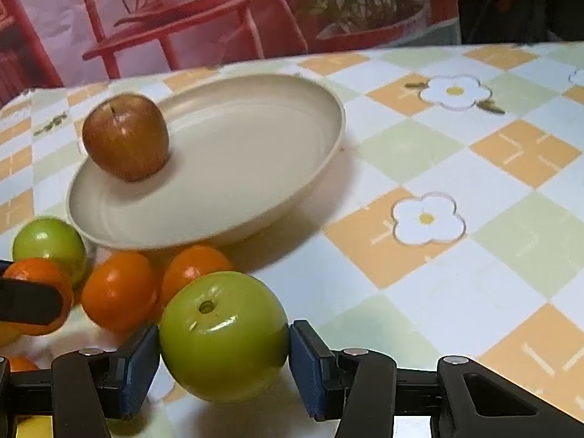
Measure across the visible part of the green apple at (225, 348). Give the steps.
Physical size ≈ 4.1 cm
Edge pixels: (218, 271), (230, 402)
Size in the image = √((230 − 218)² + (402 − 271)²) = 132 px
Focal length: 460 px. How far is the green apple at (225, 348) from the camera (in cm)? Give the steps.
Depth = focal length × physical size / size in the image = 460 × 4.1 / 132 = 14.3 cm
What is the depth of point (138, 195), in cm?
32.3
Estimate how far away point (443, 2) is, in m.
1.027
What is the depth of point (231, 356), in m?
0.129
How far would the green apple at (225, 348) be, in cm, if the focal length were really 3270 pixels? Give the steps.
Depth = focal length × physical size / size in the image = 3270 × 4.1 / 132 = 101.6 cm
